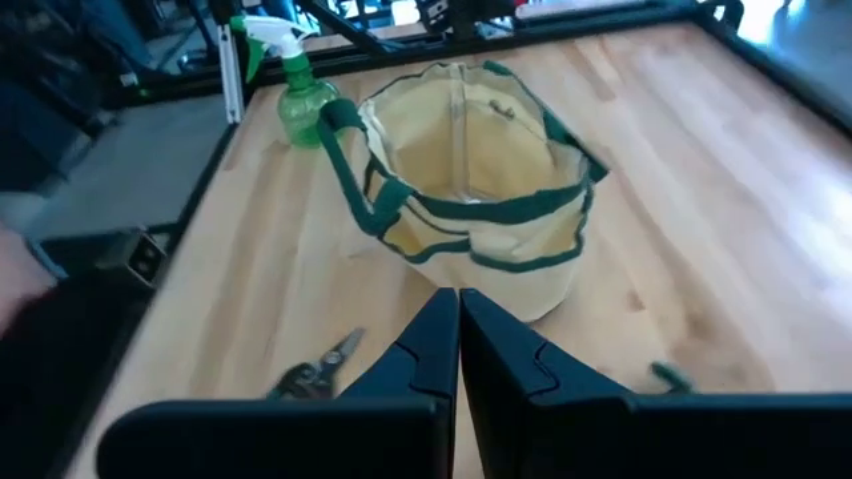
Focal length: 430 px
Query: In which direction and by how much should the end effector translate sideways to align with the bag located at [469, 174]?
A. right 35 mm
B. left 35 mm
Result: A. right 35 mm
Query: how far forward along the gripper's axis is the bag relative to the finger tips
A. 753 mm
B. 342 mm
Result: B. 342 mm
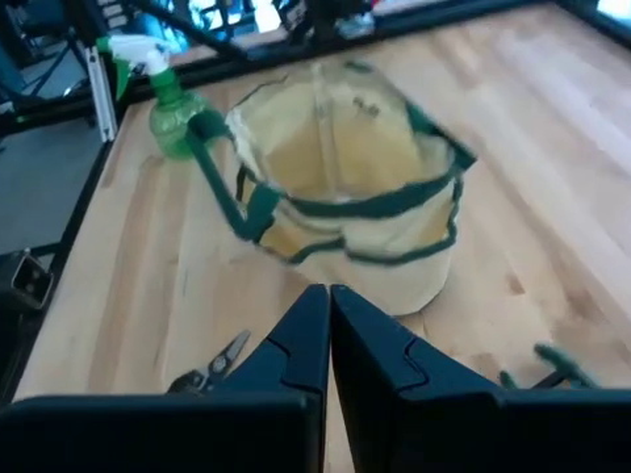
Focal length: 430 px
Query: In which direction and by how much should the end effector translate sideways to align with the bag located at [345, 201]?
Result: right 19 mm
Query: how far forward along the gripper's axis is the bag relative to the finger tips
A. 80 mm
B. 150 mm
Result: B. 150 mm
